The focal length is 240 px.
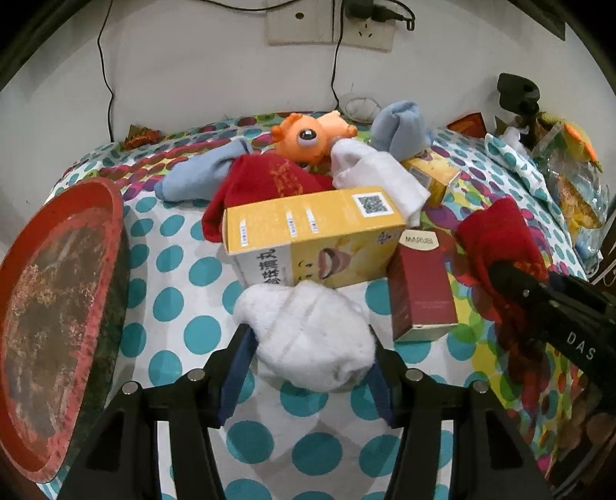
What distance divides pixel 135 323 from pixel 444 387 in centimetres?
17.6

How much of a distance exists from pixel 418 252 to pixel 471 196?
154mm

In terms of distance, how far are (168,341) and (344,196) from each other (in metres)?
0.131

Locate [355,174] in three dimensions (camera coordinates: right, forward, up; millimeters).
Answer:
(33, 143, 60)

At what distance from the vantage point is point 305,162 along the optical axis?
0.188 m

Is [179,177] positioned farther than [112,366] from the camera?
Yes

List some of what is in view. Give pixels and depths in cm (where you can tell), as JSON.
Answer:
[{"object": "dark red box", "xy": [422, 292], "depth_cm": 10.8}, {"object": "long yellow box", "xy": [308, 231], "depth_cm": 10.2}, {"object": "round red tray", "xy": [58, 300]}, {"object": "orange fish toy", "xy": [308, 139], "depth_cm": 16.8}, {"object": "rolled white sock", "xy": [308, 342], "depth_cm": 9.2}]

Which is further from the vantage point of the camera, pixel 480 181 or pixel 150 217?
pixel 480 181

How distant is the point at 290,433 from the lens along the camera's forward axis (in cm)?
9.7

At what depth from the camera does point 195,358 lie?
11.7cm

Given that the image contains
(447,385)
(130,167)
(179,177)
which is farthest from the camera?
(130,167)

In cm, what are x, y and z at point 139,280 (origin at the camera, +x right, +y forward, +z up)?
(-12.3, 14.5, -1.1)

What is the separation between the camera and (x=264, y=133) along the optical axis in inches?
10.29

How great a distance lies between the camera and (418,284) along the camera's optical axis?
0.111 meters

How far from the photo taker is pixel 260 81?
0.252 m

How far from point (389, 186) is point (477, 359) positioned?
0.125 metres

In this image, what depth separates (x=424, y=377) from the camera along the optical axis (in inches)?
2.80

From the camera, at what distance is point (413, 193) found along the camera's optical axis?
137 millimetres
